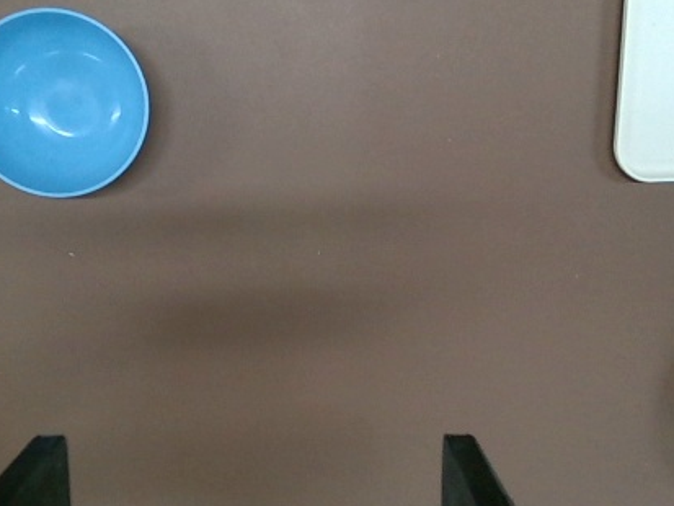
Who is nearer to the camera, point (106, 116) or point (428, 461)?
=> point (106, 116)
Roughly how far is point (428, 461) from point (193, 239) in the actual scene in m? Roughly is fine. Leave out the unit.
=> 0.30
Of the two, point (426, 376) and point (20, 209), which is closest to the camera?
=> point (20, 209)
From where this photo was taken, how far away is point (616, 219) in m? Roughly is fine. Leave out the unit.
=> 0.57
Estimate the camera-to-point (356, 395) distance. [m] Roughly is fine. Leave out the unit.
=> 0.58
